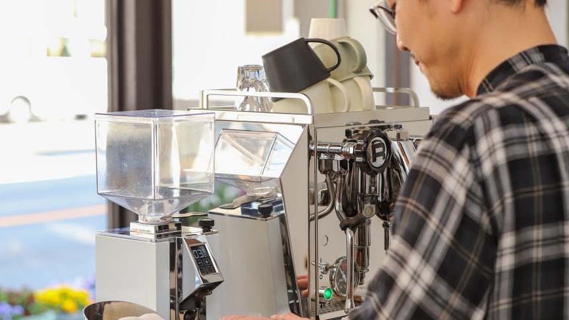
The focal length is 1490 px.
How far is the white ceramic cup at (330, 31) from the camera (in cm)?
225.4
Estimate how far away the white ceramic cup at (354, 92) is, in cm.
216.4
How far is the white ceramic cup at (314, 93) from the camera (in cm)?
210.2
